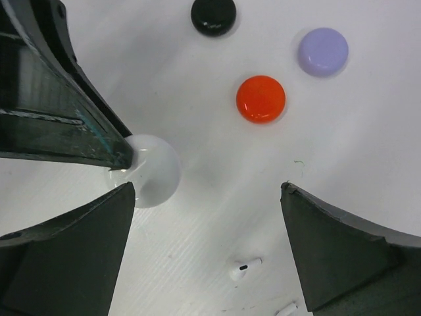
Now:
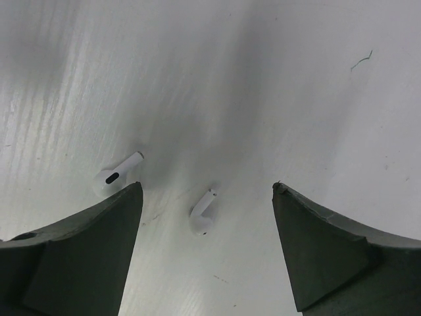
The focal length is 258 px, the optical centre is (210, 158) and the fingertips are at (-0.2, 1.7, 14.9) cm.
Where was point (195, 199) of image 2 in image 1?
[281, 306]
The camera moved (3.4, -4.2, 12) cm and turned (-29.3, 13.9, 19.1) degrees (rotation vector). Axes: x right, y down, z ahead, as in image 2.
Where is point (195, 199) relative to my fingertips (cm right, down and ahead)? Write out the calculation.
Same point in image 1: (281, 306)
Lens distortion: small
Corrected for the turn = (281, 306) rotated by (29.3, -13.9, -19.1) degrees = (229, 143)
Parallax in y = 143 - 199 = -56 px
Pixels from centre = 143 - 158 = -15 px
Depth = (focal length × move down - pixels from centre × move ahead) / parallax = (258 × (-4.2) - (-15) × 12) / (-56) = (-1083.6 - (-180)) / (-56) = -903.6 / (-56) = 16.1 cm
Right of the camera = (x - centre x) × depth / focal length = (195 - 210) × 16.1 / 258 = -0.9 cm
Down from the camera = (y - centre y) × depth / focal length = (199 - 158) × 16.1 / 258 = 2.6 cm
From the fingertips = (right, down, depth) - fingertips = (-0.9, 2.6, 16.1) - (-0.2, 1.7, 14.9) = (-0.7, 0.9, 1.2) cm
Is that point where the fingertips would close? maybe
